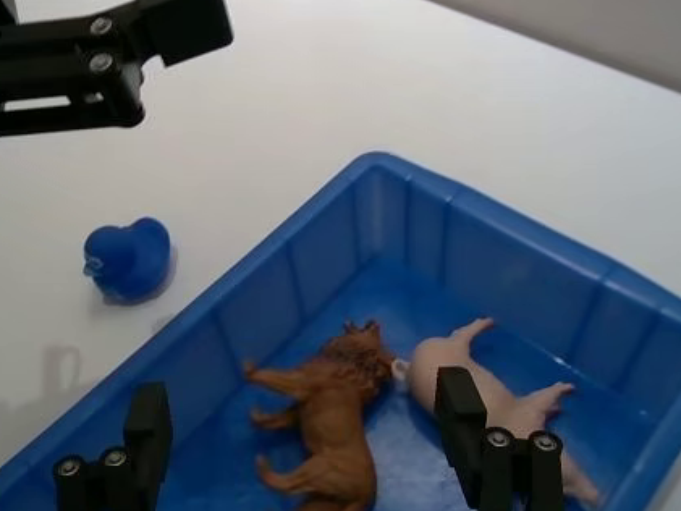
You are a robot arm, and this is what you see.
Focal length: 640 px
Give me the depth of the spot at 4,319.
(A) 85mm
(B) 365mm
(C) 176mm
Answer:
(B) 365mm
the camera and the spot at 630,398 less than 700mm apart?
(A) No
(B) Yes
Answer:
(B) Yes
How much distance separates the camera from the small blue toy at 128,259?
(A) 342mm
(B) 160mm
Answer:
(A) 342mm
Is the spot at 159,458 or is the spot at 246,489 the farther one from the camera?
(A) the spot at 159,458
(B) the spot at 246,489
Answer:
(B) the spot at 246,489
